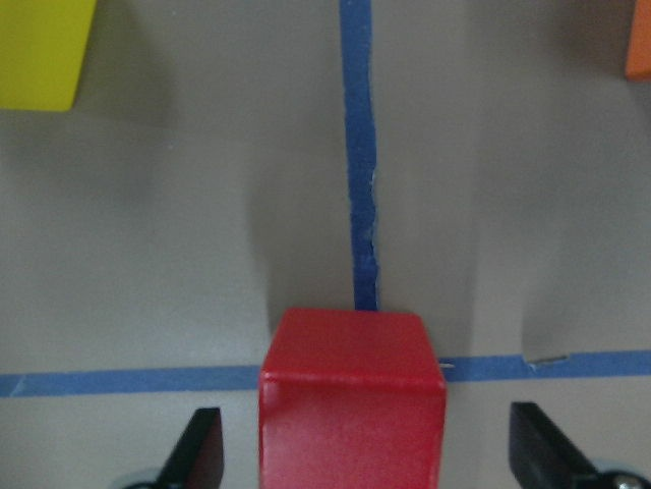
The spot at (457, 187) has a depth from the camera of 15.9 cm.
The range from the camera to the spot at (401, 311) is 17.1 cm.
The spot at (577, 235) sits 16.1 cm from the camera.
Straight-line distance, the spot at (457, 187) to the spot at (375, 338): 5.8 cm.
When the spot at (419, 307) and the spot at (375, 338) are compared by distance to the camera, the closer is the spot at (375, 338).
